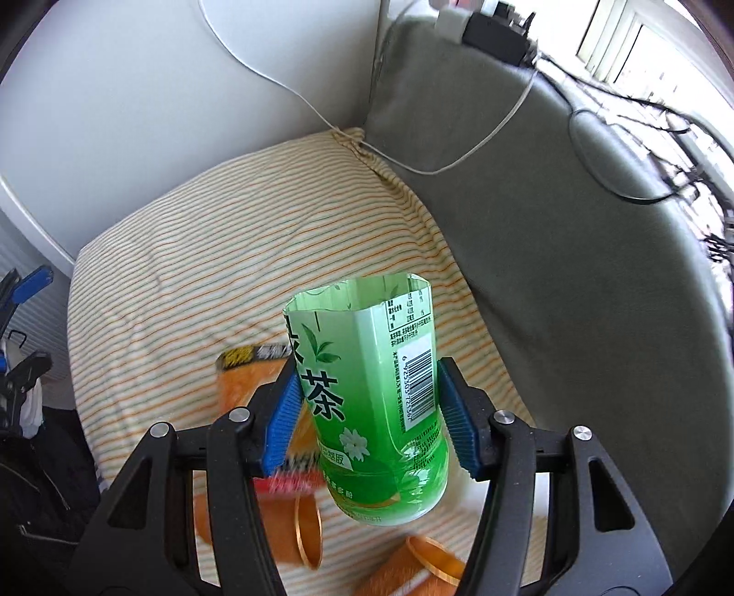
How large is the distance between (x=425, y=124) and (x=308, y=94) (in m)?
0.193

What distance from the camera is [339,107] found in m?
0.376

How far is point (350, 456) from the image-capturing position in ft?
0.304

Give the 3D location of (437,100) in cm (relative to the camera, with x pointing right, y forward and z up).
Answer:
(7.2, 24.0, 19.7)

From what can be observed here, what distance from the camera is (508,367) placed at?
259 mm

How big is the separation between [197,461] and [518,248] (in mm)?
263

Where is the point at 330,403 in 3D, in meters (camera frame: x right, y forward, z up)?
(-0.013, 0.092, -0.040)

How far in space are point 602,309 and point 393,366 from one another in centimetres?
19.0

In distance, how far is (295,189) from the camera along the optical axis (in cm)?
31.6

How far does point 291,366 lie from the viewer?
0.339 feet

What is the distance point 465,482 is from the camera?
5.62 inches

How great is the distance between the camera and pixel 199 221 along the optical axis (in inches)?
11.27

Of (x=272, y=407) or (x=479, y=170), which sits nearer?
(x=272, y=407)

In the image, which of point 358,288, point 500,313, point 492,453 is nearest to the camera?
point 492,453

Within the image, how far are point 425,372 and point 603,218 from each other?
6.65 inches

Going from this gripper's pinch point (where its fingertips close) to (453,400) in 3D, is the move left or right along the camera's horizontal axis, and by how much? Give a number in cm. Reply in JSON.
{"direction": "right", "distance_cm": 2.8}

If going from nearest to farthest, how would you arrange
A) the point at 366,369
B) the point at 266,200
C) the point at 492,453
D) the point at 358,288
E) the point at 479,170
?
the point at 492,453 → the point at 366,369 → the point at 358,288 → the point at 479,170 → the point at 266,200

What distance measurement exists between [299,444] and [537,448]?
0.394 feet

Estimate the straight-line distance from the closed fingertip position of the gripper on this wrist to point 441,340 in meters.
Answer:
0.141

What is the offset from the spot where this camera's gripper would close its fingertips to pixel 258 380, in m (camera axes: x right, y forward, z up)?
(-0.065, 0.022, -0.017)

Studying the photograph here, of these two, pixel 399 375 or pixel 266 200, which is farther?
pixel 266 200

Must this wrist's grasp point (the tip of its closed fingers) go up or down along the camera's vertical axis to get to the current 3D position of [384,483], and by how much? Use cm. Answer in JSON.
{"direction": "down", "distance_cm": 3.9}

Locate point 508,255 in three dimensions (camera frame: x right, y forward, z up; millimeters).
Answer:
(131, 240, 32)

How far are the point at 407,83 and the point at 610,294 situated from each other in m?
0.304

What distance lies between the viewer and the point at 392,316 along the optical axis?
8.7cm

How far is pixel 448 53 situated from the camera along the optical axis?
0.199 metres
